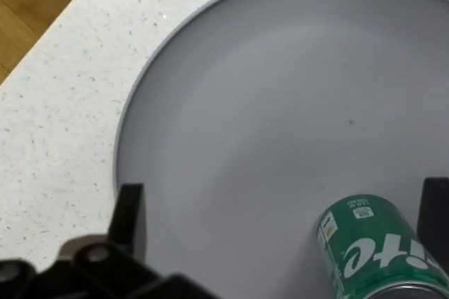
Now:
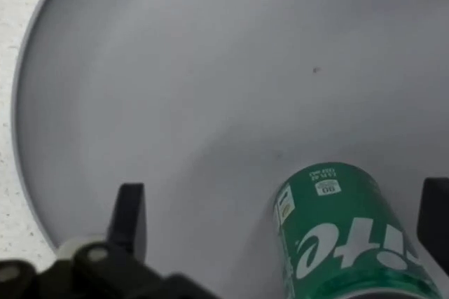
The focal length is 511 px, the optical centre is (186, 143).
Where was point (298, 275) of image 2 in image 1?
[346, 275]
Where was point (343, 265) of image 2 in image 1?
[381, 266]
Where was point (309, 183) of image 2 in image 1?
[347, 209]
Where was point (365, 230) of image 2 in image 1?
[395, 242]
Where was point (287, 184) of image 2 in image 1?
[329, 211]
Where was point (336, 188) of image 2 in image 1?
[370, 213]
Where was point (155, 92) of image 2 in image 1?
[224, 137]
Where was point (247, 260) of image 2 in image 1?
[293, 274]
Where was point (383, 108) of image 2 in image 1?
[404, 152]
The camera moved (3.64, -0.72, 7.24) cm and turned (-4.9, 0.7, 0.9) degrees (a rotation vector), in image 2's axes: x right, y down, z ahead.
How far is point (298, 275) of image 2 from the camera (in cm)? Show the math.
Same point in image 1: (346, 275)
Lens distortion: small
Without the rotation = (346, 275) rotated by (4.9, -0.7, -0.9) degrees = (338, 226)
Shift in y = 226 - 275 = -49 px
Pixels from centre = 226 - 143 = 83 px
Depth = (focal length * move down - pixels from centre * move ahead) / shift = (511 * (-0.72) - 83 * 7.24) / (-49) = (-367.92 - 600.92) / (-49) = -968.84 / (-49) = 19.8 cm
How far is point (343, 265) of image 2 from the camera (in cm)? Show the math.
Same point in image 1: (381, 266)
Lens distortion: small
Without the rotation = (381, 266) rotated by (4.9, -0.7, -0.9) degrees = (372, 217)
Shift in y = 217 - 265 = -48 px
Pixels from centre = 217 - 143 = 74 px
Depth = (focal length * move down - pixels from centre * move ahead) / shift = (511 * (-0.72) - 74 * 7.24) / (-48) = (-367.92 - 535.76) / (-48) = -903.68 / (-48) = 18.8 cm
